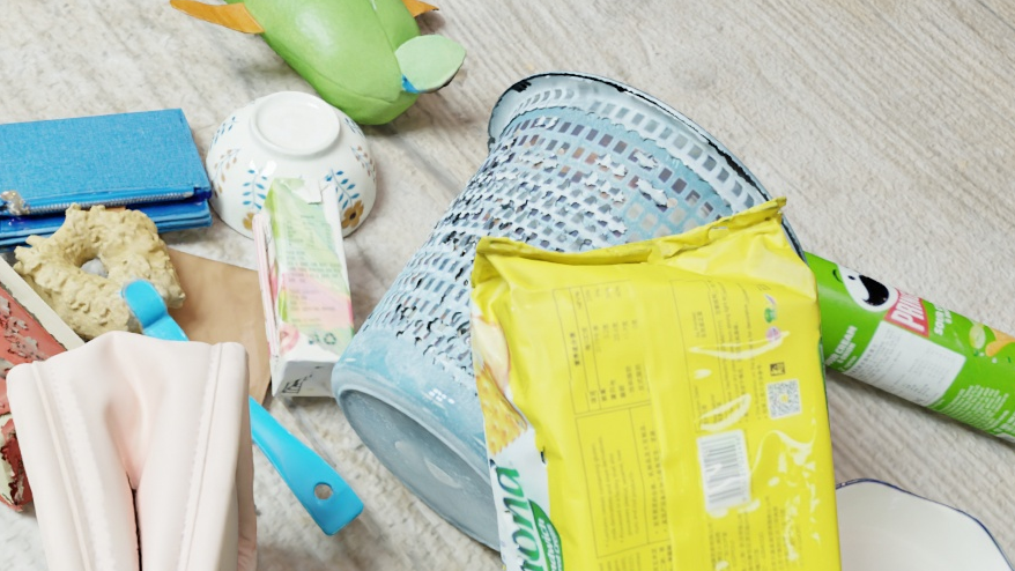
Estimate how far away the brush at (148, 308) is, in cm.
58.1
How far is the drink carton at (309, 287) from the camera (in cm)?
62.4
